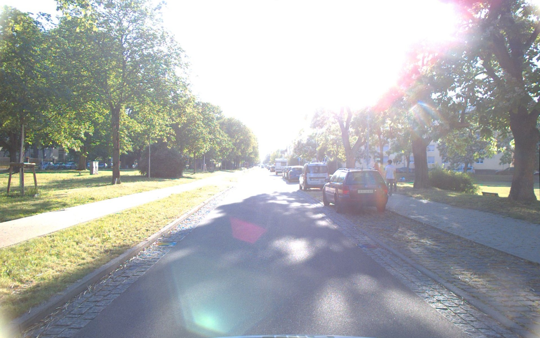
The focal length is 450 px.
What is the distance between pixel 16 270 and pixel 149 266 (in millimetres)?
1871

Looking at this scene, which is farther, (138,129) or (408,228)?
(138,129)

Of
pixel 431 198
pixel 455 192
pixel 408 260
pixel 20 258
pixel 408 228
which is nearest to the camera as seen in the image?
pixel 20 258

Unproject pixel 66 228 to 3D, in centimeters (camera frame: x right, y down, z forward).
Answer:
(-458, 129, 1000)

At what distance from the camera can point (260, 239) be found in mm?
9685

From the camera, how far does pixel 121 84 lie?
80.0ft

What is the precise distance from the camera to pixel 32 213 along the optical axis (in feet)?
40.9

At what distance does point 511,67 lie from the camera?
15.3 m

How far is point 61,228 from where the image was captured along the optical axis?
9.92 meters

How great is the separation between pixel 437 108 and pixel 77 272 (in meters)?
15.9

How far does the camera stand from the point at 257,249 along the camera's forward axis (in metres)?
8.53

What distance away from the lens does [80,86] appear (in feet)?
69.8

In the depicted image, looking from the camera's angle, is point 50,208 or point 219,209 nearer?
point 50,208

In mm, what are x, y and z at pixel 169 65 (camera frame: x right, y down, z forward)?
(-6131, -5617, 26565)

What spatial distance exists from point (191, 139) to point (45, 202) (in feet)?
98.4

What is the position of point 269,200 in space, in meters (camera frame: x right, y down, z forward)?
(-0.23, 1.47, 20.51)

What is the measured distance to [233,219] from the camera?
1339 centimetres

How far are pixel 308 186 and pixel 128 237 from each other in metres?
20.0

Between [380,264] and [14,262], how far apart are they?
5481 millimetres

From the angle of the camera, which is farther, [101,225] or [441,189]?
[441,189]

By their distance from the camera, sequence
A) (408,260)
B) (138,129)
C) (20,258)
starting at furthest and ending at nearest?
(138,129), (408,260), (20,258)

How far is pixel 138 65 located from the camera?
2216cm

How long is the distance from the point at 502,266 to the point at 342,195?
814 centimetres
